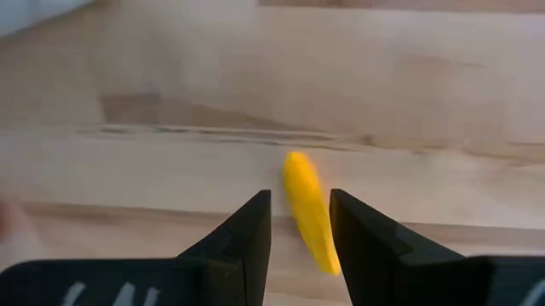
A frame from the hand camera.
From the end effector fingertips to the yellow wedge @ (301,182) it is 9 mm.
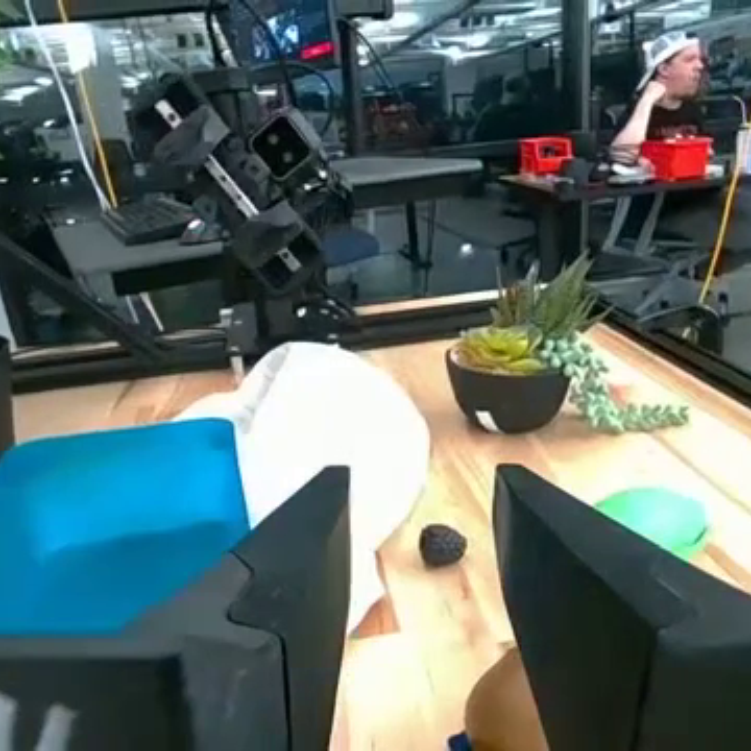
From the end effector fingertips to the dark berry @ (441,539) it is 289 mm.
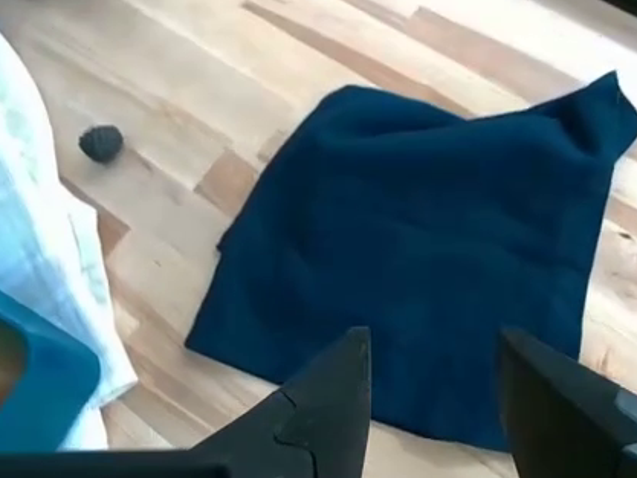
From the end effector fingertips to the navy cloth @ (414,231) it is 200 mm.
